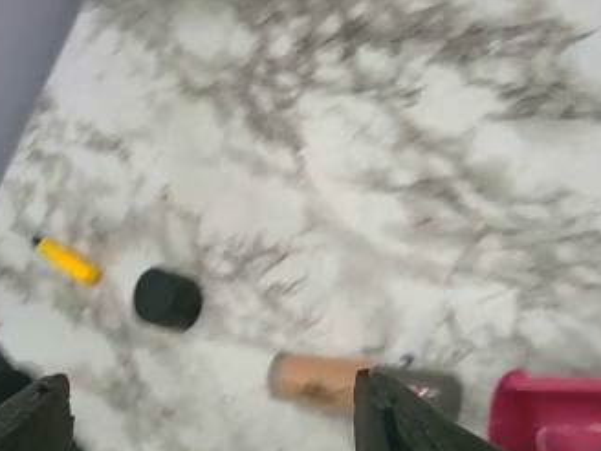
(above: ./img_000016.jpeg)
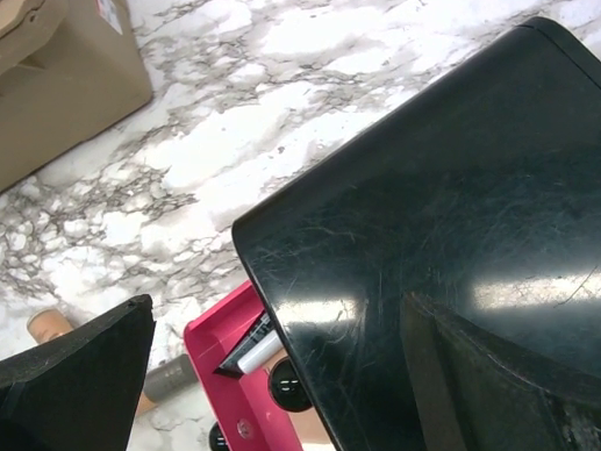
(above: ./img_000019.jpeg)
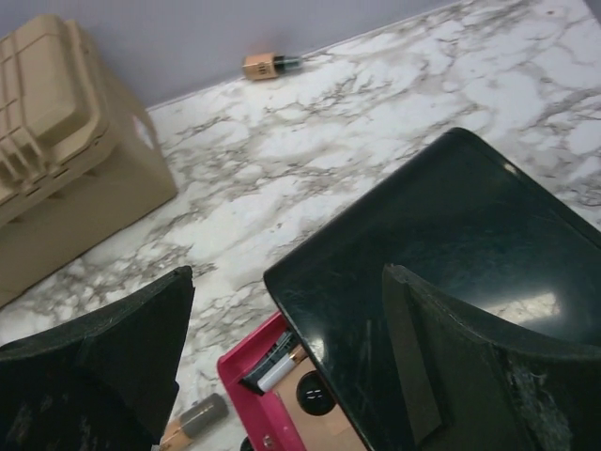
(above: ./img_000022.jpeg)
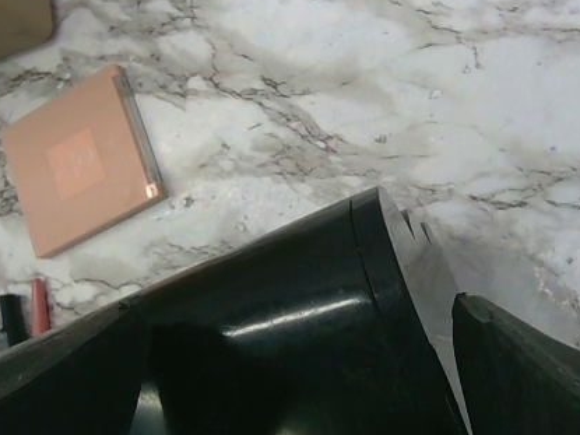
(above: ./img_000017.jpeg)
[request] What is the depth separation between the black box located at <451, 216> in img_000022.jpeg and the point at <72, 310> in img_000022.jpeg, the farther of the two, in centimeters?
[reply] That's about 30.2 cm.
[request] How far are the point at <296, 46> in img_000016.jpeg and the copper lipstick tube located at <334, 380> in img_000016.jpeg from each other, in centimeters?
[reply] About 26.4 cm.
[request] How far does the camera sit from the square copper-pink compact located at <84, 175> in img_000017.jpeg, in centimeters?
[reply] It's 37.9 cm away.
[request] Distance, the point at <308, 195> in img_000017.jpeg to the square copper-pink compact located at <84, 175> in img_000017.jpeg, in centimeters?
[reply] Around 15.7 cm.
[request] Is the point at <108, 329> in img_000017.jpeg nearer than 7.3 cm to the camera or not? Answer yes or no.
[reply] No.
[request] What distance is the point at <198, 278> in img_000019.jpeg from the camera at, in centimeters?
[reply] It's 45.9 cm away.
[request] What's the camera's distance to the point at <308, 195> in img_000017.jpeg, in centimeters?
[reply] It's 33.6 cm away.
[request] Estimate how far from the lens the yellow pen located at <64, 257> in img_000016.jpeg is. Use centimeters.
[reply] Depth: 62.7 cm.
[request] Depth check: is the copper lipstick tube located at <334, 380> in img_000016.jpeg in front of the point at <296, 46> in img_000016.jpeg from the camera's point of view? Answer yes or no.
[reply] Yes.
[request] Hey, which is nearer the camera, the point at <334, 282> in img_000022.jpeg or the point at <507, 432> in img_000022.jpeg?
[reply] Looks like the point at <507, 432> in img_000022.jpeg.
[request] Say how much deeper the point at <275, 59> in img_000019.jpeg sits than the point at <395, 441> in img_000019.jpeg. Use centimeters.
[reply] It's 30.4 cm farther away.
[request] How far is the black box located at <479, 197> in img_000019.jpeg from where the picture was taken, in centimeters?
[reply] That's 20.3 cm.
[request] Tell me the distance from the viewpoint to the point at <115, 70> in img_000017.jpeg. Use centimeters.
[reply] The point at <115, 70> in img_000017.jpeg sits about 38.0 cm away.
